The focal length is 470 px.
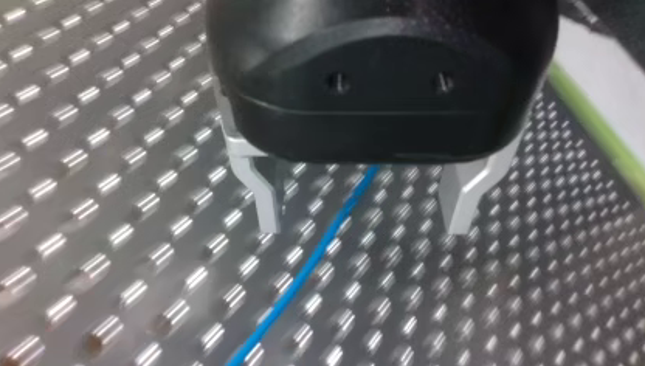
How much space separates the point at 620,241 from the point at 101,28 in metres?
0.340

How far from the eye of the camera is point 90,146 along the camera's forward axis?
0.171m

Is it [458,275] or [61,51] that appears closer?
[61,51]

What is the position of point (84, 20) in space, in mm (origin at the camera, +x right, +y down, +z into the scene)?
(-101, -68, 204)

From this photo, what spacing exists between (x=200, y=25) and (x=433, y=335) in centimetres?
18.4

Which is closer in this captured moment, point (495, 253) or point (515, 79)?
point (515, 79)

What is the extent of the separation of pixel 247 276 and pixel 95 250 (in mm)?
50

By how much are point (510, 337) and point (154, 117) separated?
0.186m

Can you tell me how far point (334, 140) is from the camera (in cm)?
8.8

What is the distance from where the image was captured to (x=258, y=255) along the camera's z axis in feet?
0.582

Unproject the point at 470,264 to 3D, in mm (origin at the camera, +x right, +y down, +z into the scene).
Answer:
(74, 41, 233)

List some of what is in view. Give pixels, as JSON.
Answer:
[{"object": "cable", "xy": [306, 269]}]

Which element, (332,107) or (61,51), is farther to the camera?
(61,51)

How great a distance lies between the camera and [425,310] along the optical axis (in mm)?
201

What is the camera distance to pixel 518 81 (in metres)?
0.079

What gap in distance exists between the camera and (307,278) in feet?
0.598

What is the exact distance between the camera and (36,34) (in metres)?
0.187

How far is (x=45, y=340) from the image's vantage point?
130 mm
